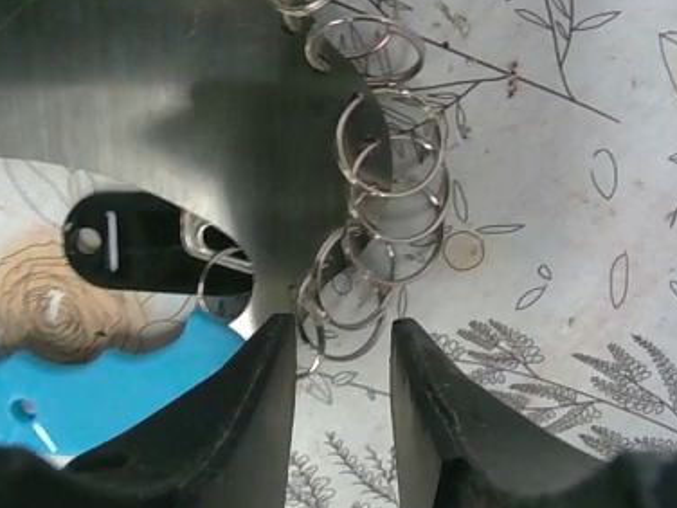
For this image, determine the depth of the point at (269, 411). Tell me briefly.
The camera is separated from the point at (269, 411) by 10.3 centimeters.
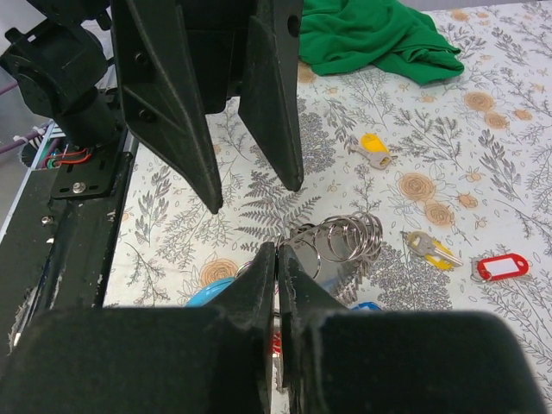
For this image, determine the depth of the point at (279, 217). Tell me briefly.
The camera is separated from the point at (279, 217) by 36.7 centimeters.
